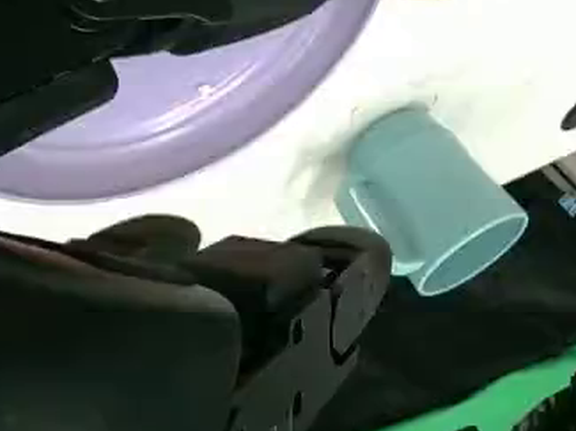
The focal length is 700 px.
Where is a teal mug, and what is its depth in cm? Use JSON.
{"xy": [415, 187], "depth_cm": 41.4}
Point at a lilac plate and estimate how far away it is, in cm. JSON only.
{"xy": [181, 110], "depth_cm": 31.3}
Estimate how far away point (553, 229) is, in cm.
101.5
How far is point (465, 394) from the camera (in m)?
0.815
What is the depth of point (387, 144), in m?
0.430
